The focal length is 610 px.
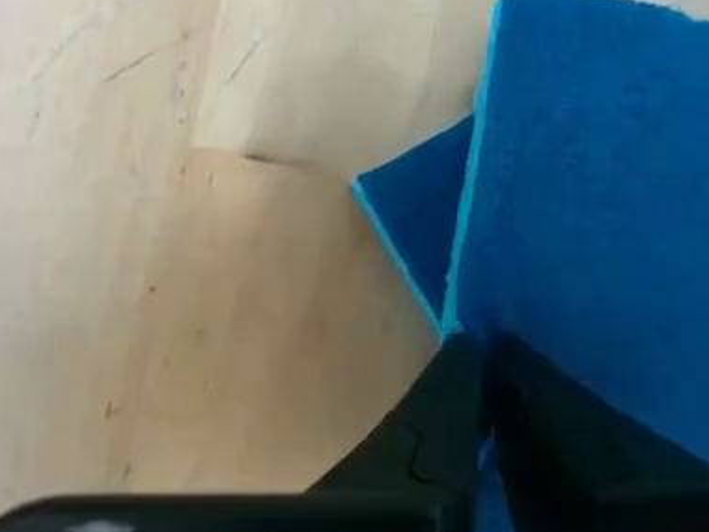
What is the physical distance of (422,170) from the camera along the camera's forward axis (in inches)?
4.56

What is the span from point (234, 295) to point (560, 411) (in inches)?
2.69

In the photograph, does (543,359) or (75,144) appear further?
(75,144)

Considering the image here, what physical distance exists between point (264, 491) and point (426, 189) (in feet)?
0.21

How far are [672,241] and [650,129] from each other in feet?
0.06

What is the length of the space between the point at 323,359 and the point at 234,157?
4.3 cm

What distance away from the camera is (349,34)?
12.5 centimetres

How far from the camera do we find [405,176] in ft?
0.38

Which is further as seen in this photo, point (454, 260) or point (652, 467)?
point (454, 260)

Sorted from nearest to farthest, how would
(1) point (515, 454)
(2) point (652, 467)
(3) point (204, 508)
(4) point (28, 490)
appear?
(3) point (204, 508)
(2) point (652, 467)
(1) point (515, 454)
(4) point (28, 490)

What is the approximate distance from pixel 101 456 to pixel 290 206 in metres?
0.06

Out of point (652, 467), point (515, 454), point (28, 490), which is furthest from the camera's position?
point (28, 490)

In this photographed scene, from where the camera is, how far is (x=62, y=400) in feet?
0.38

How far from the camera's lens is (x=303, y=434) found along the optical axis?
121mm

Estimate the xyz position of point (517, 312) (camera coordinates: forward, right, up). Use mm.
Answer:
(99, 27, -8)

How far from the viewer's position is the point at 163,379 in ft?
0.39

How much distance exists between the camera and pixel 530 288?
99 millimetres

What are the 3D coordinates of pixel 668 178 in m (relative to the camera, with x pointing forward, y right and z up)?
(0.098, 0.054, 0.015)

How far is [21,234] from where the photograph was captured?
0.379 feet

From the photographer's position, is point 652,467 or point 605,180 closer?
point 652,467

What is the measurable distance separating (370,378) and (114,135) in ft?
0.22

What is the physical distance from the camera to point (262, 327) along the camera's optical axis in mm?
121

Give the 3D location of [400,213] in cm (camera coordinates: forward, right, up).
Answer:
(11.5, 0.9, 1.0)
